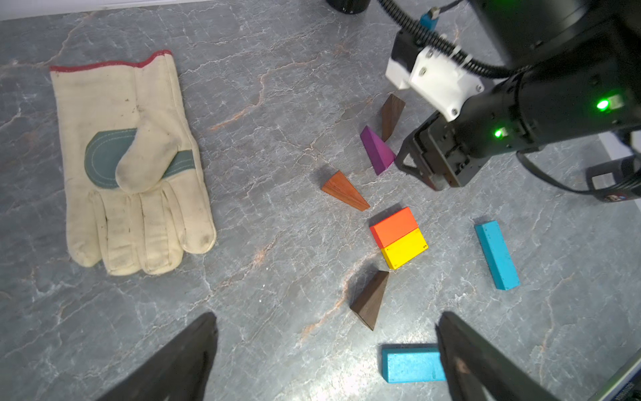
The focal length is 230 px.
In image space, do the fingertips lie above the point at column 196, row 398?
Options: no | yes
yes
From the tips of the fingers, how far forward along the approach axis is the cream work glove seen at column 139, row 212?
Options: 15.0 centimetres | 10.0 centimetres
15.0 centimetres
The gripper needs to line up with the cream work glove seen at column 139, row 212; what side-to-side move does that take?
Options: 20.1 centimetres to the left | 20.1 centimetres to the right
20.1 centimetres to the left
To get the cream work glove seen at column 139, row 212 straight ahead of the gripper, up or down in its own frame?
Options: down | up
down
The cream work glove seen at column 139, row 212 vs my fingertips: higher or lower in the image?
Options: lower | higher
higher
